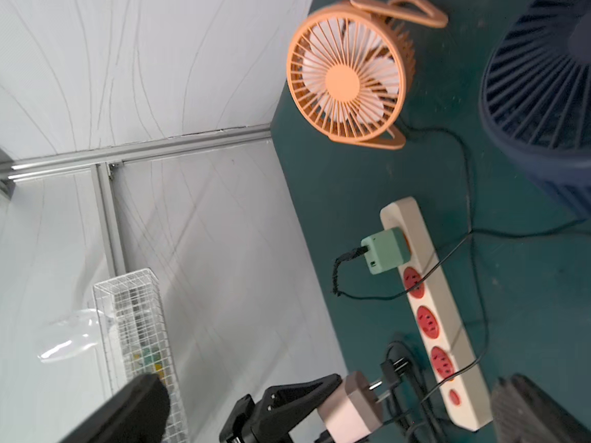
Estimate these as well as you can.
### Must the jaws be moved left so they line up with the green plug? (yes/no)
No

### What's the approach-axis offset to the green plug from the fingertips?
Approx. 10.5 inches

